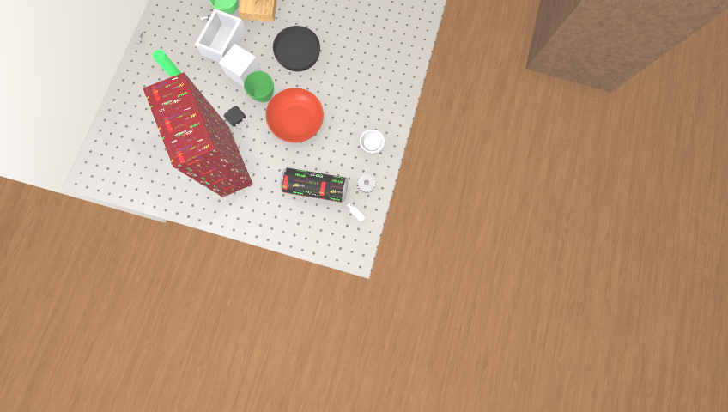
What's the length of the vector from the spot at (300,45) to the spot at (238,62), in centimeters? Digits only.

15

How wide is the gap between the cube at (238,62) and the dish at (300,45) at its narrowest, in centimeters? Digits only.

4

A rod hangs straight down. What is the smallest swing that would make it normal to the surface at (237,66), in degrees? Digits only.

0

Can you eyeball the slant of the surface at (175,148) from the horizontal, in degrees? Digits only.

0

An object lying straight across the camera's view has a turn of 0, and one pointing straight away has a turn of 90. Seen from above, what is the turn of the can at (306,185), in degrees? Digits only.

9

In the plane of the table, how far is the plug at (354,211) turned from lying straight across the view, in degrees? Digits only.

45

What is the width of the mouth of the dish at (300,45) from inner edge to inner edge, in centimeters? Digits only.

10

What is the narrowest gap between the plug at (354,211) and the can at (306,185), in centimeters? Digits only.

1

